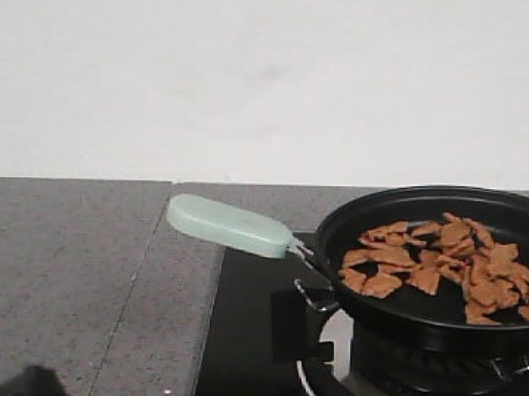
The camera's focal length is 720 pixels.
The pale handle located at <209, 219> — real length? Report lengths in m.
Roughly 0.069 m

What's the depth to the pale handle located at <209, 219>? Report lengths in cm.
Roughly 36.5 cm

